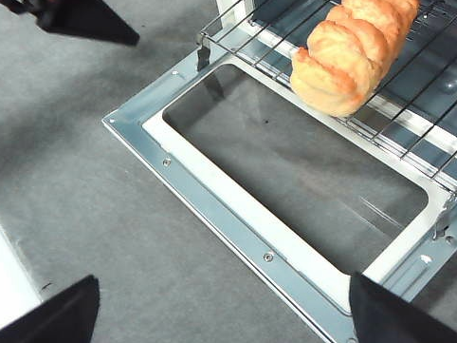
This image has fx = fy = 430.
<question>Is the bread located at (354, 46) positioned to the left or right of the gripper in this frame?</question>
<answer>Right, I think.</answer>
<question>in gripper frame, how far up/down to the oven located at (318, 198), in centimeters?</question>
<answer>Go 6.8 centimeters down.</answer>
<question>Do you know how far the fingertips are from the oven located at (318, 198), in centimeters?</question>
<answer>Around 25.0 centimeters to the oven located at (318, 198).</answer>
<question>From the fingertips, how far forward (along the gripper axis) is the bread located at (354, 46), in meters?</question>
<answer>About 0.189 meters along the axis.</answer>
